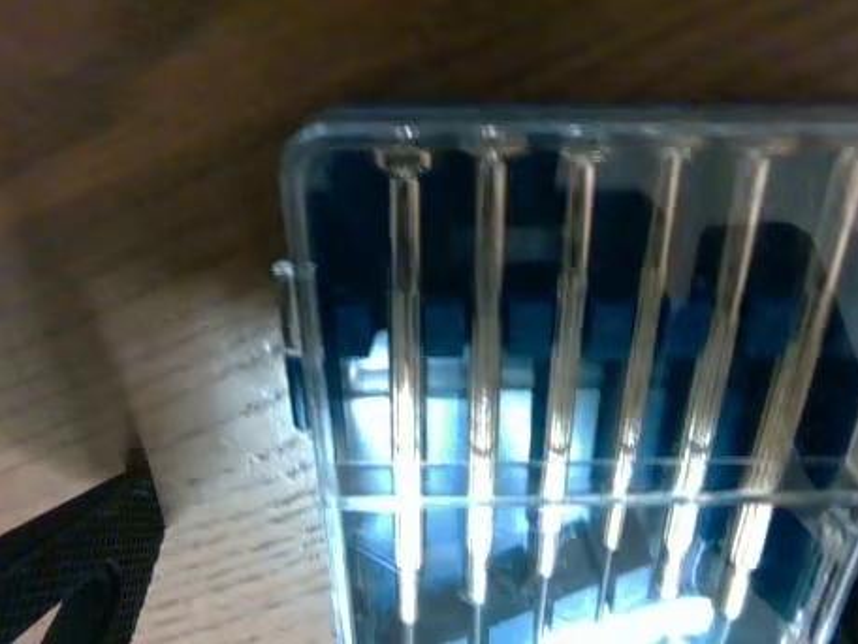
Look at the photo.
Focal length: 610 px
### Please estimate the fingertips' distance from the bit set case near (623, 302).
About 4.6 cm from the bit set case near (623, 302).

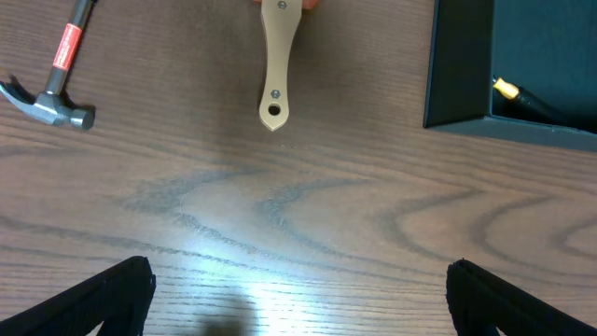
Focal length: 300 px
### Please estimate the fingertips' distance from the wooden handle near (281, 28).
About 21.9 cm from the wooden handle near (281, 28).

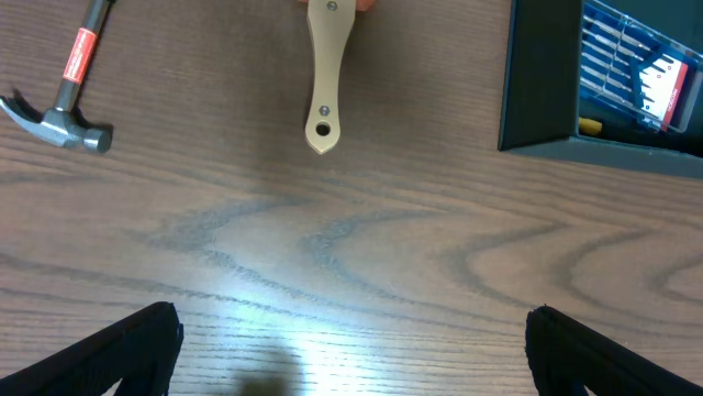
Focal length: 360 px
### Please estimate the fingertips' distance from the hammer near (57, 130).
About 24.5 cm from the hammer near (57, 130).

